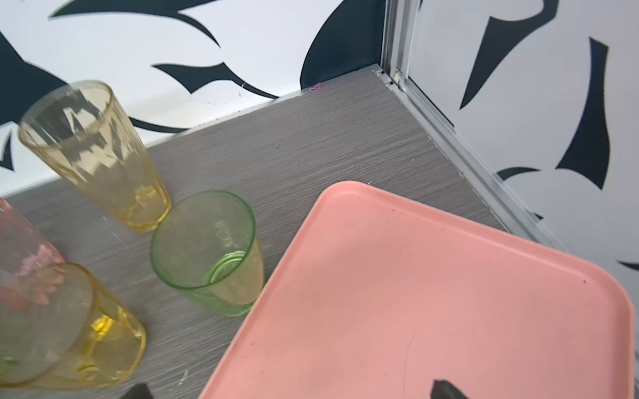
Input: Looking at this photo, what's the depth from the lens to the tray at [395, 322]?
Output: 27.0 centimetres.
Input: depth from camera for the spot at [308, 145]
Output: 40.7 centimetres.
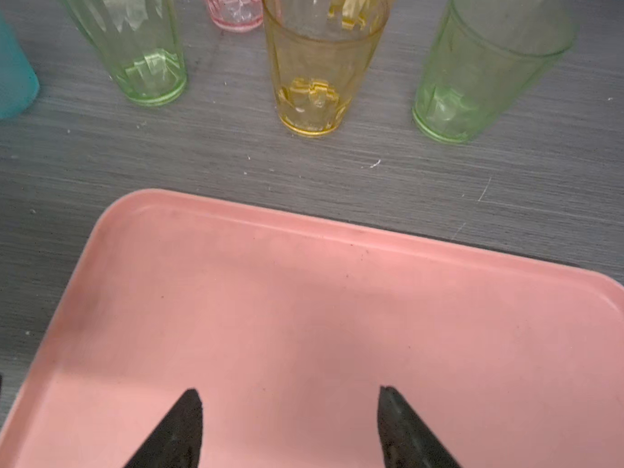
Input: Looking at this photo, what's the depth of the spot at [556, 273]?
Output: 23.3 centimetres.
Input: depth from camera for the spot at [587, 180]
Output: 27.2 centimetres.
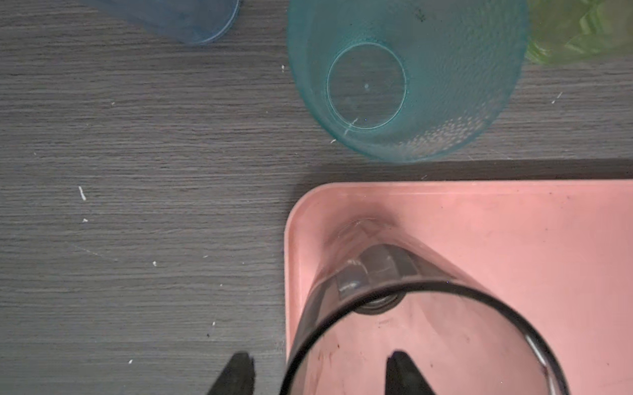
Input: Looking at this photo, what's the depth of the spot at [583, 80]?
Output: 21.8 centimetres.
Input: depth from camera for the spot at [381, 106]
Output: 22.4 centimetres.
